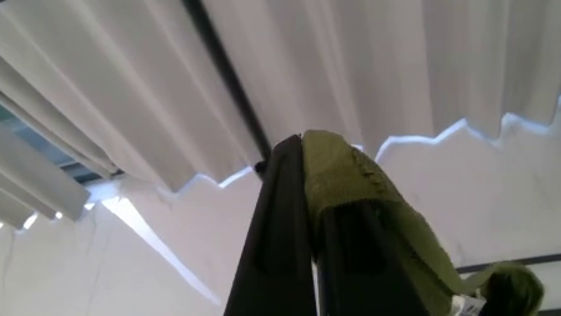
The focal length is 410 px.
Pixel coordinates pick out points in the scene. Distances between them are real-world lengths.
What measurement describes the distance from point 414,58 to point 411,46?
0.043m

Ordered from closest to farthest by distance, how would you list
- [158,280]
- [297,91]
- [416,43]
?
[416,43] → [297,91] → [158,280]

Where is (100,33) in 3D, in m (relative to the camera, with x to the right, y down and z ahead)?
(-0.513, -0.358, 1.142)

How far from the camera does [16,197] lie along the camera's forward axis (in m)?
1.708

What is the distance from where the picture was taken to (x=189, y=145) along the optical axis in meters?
1.523

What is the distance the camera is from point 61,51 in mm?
1188

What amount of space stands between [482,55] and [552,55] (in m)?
0.188

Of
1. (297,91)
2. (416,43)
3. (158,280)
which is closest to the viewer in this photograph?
(416,43)

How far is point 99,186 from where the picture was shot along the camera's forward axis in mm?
1861

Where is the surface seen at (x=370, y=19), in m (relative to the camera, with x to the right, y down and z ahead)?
(0.252, -0.387, 1.136)

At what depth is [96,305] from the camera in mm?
1495

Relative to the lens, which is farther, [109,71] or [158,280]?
[158,280]

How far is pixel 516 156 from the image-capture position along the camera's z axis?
135.9 centimetres

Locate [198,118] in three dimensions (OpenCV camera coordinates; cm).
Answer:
(-28.7, -14.0, 141.6)

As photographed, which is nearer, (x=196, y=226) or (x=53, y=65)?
(x=53, y=65)

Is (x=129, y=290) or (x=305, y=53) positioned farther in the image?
(x=129, y=290)

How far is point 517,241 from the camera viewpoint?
119.9 centimetres

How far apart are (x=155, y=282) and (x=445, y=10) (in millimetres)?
1306

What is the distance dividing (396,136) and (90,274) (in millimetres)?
1310

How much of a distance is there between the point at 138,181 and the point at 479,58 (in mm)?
1425

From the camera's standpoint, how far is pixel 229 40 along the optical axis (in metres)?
1.166

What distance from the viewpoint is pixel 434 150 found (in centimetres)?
146.6

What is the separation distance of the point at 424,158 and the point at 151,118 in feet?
3.223
